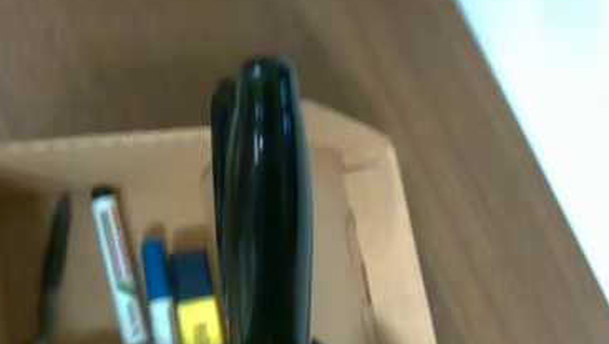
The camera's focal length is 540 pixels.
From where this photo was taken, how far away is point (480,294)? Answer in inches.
17.1 in.
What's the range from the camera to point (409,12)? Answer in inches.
18.9 in.
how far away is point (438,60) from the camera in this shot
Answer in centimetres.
47.7 cm.
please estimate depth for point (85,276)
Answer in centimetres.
33.1 cm.
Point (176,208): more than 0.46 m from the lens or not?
No.
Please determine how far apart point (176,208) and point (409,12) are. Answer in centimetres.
26.9 cm.
